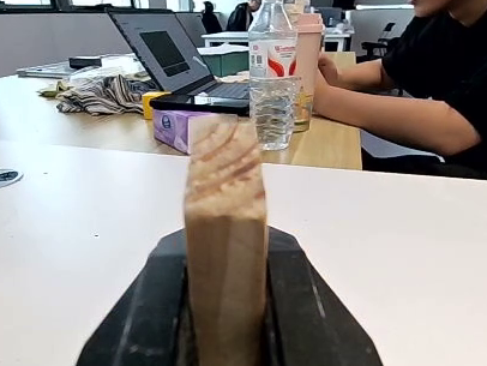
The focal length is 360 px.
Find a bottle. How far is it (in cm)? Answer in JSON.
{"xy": [275, 84], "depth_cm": 52.3}
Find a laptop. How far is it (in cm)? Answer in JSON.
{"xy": [155, 35], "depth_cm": 89.4}
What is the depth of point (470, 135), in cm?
62.0
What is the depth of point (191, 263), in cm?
6.3
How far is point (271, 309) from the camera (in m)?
0.064
